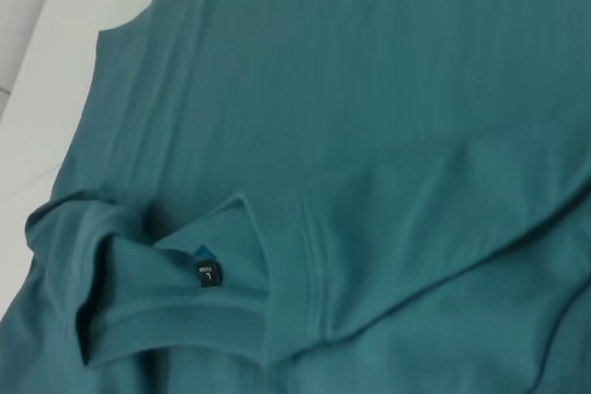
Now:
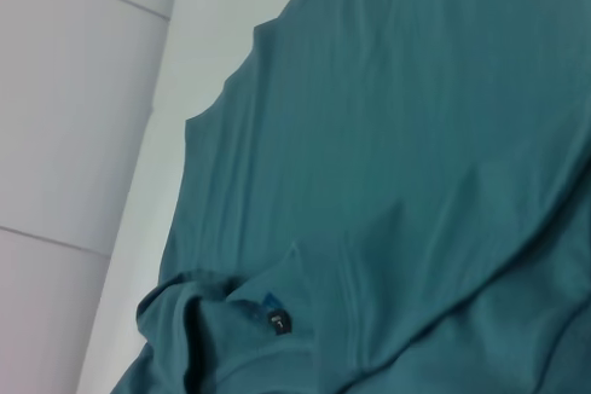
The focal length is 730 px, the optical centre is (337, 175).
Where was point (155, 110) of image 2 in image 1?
out of view
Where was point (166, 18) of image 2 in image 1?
[4, 91]
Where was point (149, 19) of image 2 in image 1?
out of view
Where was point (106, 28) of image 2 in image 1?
out of view
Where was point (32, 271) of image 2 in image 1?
out of view
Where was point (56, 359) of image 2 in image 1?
out of view
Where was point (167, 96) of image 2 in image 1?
out of view
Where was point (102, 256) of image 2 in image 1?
out of view
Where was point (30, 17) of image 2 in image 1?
out of view
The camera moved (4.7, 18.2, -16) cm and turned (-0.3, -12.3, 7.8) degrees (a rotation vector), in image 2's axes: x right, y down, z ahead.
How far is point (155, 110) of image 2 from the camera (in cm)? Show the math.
Match in image 1: out of view, so can't triangulate
Estimated depth ~ 102.3 cm
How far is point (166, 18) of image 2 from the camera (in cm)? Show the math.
Match in image 1: (4, 91)
Lens distortion: small
Corrected for the turn = (4, 91) rotated by (0.3, 12.3, -7.8) degrees = (171, 126)
Shift in y = 126 - 18 = 108 px
Pixels from centre = 126 - 175 = -49 px
Depth = (focal length * move down - pixels from centre * move ahead) / shift = (730 * 18.2 - (-49) * (-16)) / 108 = (13286 - 784) / 108 = 12502 / 108 = 115.8 cm
